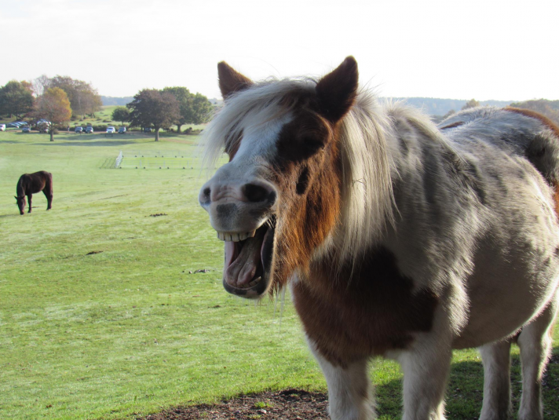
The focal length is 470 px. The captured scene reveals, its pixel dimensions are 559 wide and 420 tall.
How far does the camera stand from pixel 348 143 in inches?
95.6

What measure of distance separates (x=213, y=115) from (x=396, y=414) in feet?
10.5

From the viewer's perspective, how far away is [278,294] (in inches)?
93.4

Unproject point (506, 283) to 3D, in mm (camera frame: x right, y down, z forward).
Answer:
(1425, 457, 2950)

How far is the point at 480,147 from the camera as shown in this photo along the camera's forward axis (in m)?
3.37

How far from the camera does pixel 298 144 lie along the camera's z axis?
2.22m

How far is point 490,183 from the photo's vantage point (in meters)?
3.04

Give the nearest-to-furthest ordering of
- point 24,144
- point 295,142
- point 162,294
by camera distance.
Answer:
point 295,142, point 162,294, point 24,144

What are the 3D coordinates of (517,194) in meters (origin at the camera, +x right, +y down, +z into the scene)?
(1.61, -0.11, 3.18)

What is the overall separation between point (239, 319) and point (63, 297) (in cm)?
504

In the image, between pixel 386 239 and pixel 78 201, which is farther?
pixel 78 201

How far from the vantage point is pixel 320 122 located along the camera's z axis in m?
2.29

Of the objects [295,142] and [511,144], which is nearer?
[295,142]

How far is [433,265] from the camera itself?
2.50 m

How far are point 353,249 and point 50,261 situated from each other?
15.7 meters

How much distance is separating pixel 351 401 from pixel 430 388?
58 cm

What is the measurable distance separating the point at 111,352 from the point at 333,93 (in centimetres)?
713

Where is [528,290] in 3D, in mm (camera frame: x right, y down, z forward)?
(1667, 541, 3147)

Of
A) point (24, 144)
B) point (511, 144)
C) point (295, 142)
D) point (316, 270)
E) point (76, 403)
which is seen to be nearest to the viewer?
point (295, 142)

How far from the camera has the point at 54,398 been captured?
602 cm

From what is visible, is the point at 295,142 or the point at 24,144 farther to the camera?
the point at 24,144

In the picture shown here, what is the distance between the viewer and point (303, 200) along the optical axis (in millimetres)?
2228

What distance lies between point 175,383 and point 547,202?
15.9 feet
